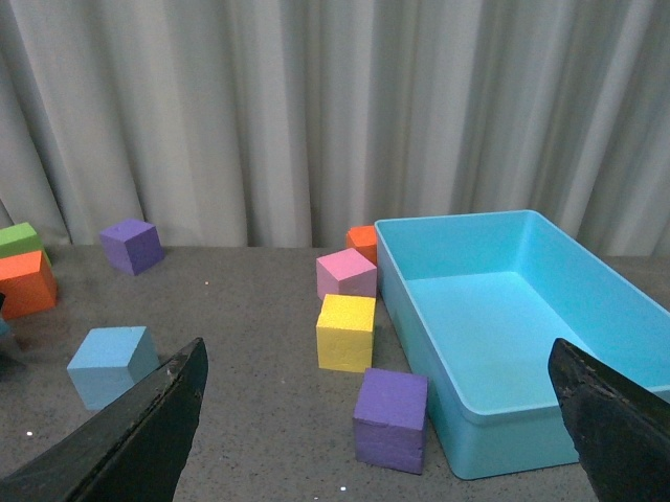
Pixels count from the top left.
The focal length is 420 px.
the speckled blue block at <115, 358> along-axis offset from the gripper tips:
21.9 centimetres
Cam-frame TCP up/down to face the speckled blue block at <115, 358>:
down
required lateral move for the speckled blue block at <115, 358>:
left
